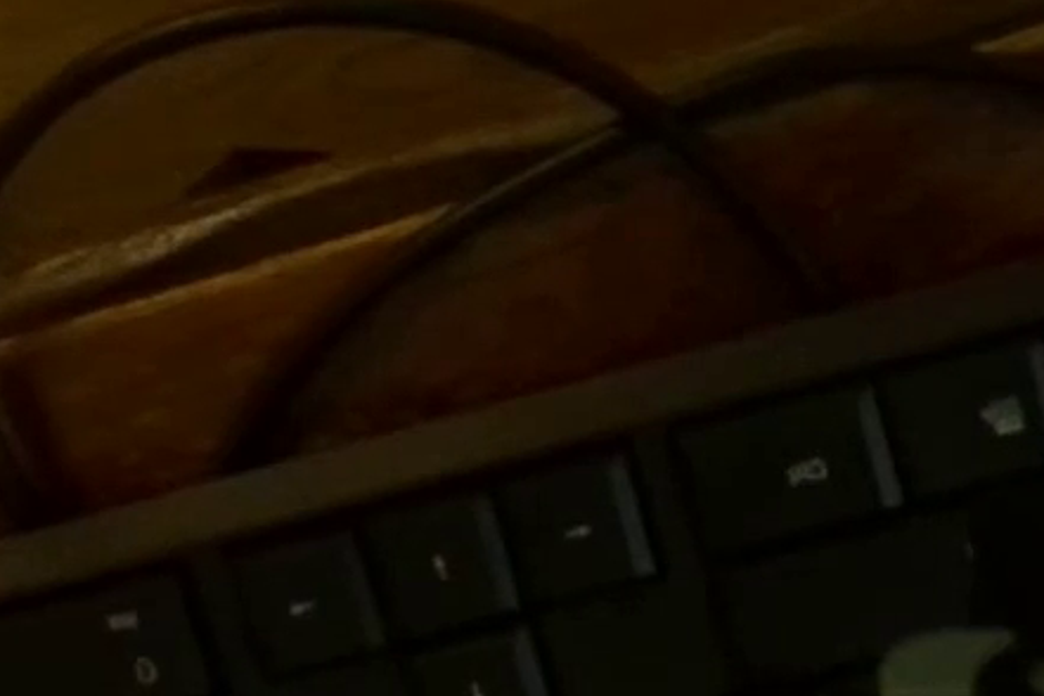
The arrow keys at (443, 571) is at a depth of 24 centimeters.
